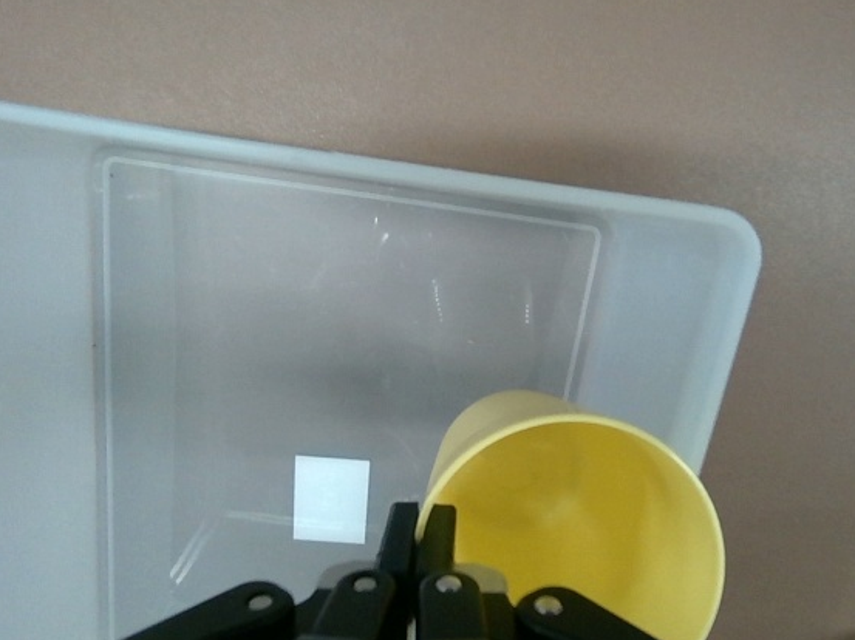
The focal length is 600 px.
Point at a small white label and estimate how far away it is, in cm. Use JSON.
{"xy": [333, 497], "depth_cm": 29.0}
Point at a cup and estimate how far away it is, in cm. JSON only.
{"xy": [585, 520], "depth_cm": 21.5}
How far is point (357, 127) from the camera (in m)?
0.25
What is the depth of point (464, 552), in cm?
21.3
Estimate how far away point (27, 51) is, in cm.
23.2
